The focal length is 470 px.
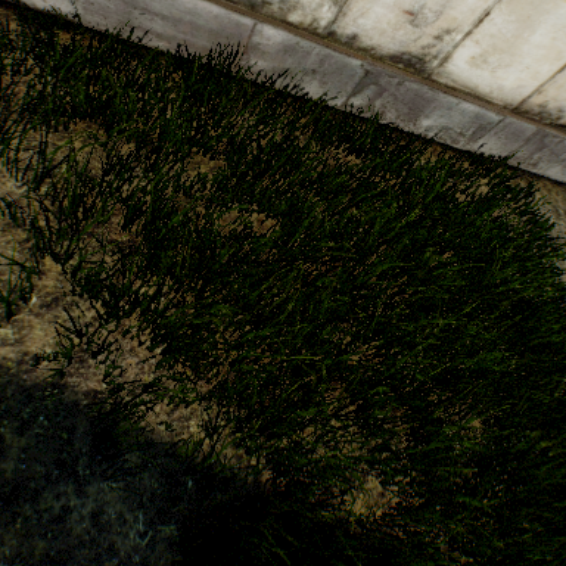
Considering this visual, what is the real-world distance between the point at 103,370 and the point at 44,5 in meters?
2.93

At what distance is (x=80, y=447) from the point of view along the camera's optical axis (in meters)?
2.75

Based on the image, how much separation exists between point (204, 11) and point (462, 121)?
307 centimetres

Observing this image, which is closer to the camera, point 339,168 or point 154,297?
point 154,297

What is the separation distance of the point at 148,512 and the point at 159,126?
8.32 feet

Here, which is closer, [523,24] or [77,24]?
[77,24]

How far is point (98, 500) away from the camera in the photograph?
2.70 m

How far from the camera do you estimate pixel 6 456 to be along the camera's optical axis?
2.60 meters

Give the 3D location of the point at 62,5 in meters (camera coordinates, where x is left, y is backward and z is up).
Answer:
(1.78, -3.54, 2.25)

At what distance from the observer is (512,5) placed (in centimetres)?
380

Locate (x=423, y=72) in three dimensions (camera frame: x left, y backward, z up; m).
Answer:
(-1.42, -4.44, 2.12)

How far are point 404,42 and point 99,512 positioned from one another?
13.9 feet

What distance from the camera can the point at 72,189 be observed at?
119 inches

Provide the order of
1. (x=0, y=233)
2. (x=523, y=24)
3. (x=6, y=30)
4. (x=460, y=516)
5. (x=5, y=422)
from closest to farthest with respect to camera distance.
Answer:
(x=5, y=422), (x=0, y=233), (x=460, y=516), (x=6, y=30), (x=523, y=24)

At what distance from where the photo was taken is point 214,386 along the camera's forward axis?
120 inches

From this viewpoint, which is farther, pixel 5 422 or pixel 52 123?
pixel 52 123

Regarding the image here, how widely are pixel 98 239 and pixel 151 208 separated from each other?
41 centimetres

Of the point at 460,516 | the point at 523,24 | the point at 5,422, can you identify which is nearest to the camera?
the point at 5,422

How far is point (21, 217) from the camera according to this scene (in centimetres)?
307

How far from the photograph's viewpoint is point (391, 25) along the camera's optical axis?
3.92m

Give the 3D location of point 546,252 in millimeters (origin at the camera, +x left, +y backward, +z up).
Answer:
(-2973, -5276, 373)

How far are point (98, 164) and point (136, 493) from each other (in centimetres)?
221

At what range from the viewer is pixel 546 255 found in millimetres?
5099
